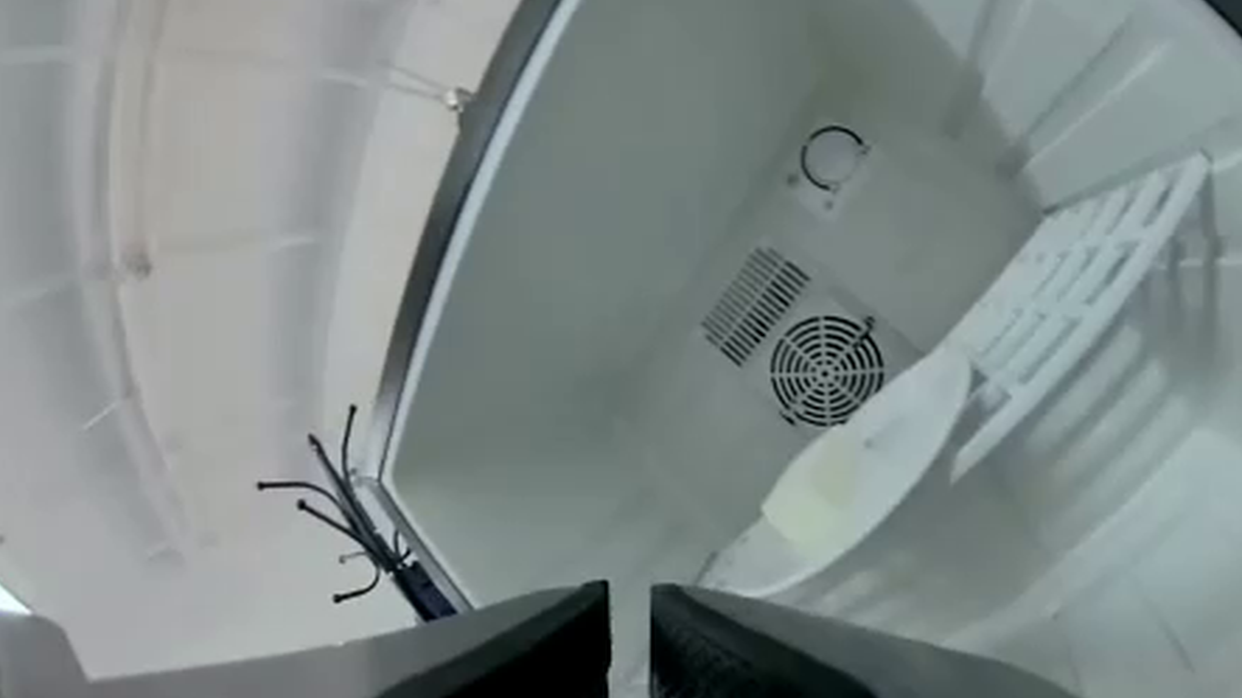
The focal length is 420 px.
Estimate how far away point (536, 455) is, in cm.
32.8
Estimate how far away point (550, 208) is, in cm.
21.0
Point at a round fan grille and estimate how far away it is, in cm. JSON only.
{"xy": [828, 368], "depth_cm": 29.1}
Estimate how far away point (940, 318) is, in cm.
24.8
